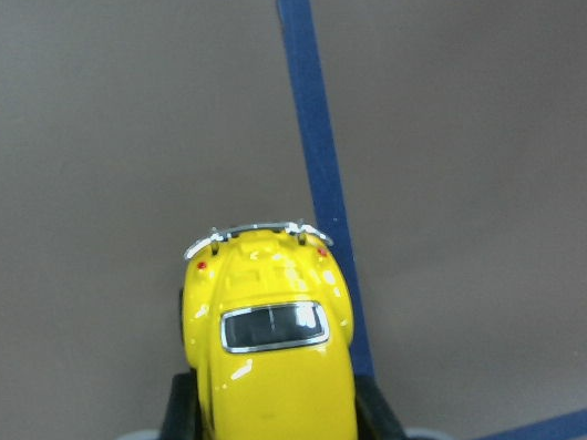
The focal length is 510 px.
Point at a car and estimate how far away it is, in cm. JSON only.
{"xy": [268, 313], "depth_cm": 12.9}
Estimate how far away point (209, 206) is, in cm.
16.0
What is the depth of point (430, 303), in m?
0.171
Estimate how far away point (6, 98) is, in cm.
15.1
